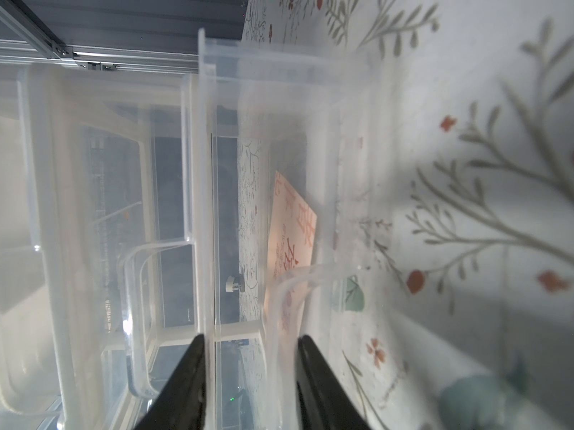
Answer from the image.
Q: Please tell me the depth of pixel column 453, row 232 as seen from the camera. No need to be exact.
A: around 68 millimeters
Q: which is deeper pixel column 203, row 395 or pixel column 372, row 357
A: pixel column 372, row 357
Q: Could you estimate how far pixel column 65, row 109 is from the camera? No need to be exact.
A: around 102 millimeters
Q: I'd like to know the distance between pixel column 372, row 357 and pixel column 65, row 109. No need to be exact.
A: around 171 millimeters
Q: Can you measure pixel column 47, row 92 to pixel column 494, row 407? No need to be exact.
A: around 179 millimeters
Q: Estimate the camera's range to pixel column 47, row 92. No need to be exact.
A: around 93 millimeters
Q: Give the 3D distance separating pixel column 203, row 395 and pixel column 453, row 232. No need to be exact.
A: around 90 millimeters
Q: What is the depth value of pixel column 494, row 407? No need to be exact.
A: around 61 millimeters
